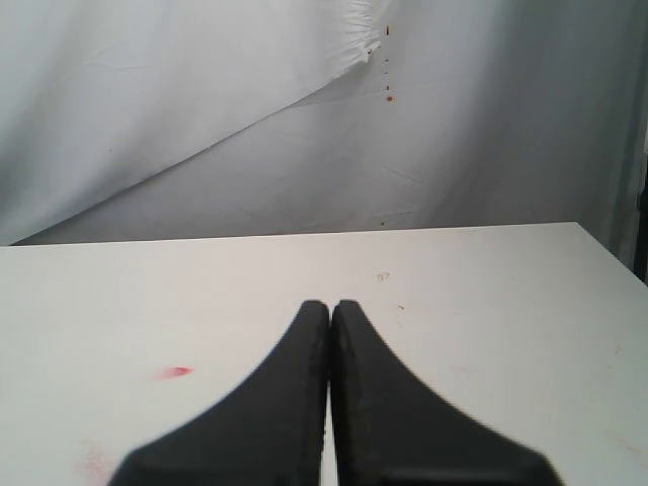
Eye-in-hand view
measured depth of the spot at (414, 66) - 0.902 meters
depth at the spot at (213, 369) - 0.459 meters
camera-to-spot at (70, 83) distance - 0.893 meters
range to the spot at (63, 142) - 0.939 meters
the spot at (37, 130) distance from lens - 0.928 meters
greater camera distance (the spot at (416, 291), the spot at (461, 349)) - the spot at (416, 291)
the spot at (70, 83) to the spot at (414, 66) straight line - 0.614 meters
